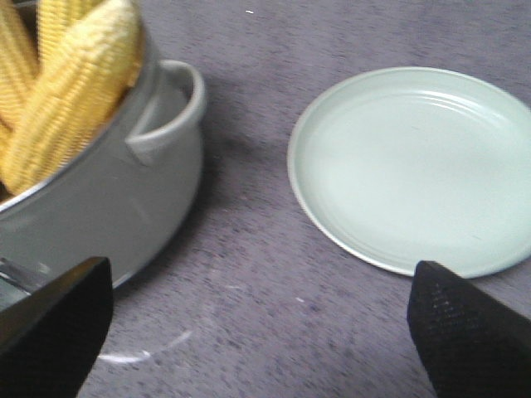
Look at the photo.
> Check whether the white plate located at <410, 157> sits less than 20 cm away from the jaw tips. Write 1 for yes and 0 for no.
0
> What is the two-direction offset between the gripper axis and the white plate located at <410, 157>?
right 12.3 cm / down 3.2 cm
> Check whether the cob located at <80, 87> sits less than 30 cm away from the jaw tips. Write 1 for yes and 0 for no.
1
